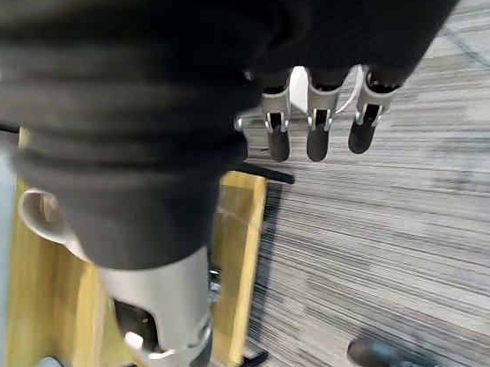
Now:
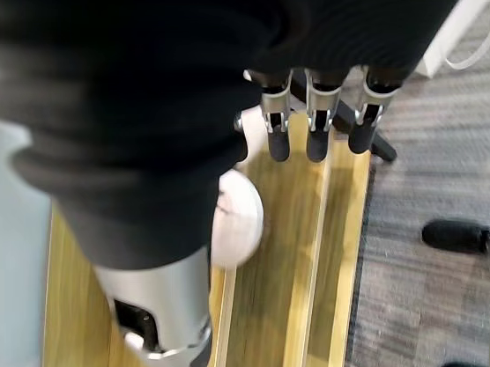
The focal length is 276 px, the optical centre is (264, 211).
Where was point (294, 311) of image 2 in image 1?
hidden
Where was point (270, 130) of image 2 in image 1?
on the gripper
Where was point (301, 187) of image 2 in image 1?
hidden
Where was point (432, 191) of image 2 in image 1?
[315, 208]
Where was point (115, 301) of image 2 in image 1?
on the gripper
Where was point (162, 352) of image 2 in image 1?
on the gripper
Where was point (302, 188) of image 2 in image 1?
hidden
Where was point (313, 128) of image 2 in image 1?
on the gripper
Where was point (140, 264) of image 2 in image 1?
on the gripper
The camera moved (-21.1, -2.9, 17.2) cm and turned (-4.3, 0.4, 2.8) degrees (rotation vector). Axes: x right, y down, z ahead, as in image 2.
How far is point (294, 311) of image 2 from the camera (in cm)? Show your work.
Match in image 1: hidden, so can't triangulate
Depth ≈ 41.4 cm
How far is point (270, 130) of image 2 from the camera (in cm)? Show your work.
Match in image 1: it moves with the camera, so can't triangulate
Depth ≈ 16.6 cm
